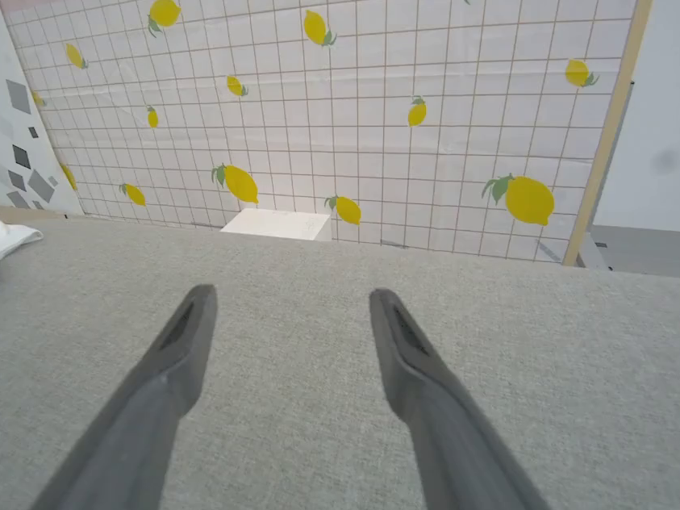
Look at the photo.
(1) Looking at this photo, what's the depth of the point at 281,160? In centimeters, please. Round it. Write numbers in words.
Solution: eighty-five centimetres
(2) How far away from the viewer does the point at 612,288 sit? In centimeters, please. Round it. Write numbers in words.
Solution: twenty-seven centimetres
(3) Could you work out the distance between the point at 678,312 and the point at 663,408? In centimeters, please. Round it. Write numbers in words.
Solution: nine centimetres
